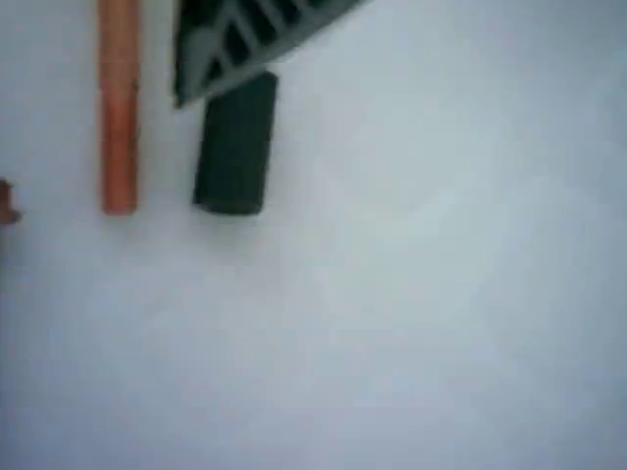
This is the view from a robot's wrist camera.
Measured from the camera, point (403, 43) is 0.243 m away.
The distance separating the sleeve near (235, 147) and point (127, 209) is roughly 0.070 m.
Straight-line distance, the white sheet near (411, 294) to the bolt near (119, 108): 0.188 m.
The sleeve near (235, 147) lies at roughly 0.220 m from the camera.
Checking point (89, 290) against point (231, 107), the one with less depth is point (231, 107).
